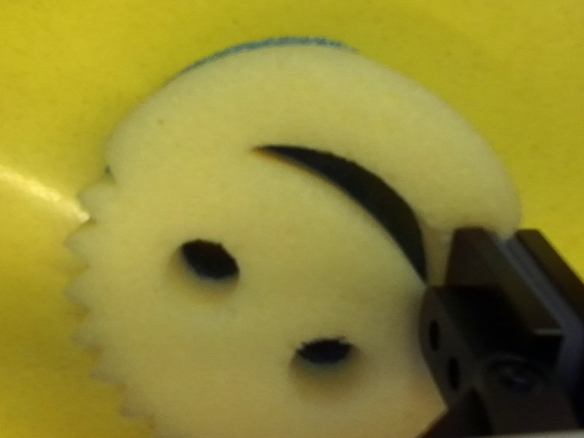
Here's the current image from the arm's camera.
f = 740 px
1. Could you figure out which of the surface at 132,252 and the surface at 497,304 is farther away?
The surface at 132,252.
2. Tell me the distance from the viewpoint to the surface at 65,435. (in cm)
Around 20.9 centimetres.
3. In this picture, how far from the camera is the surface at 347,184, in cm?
Around 15.8 centimetres.
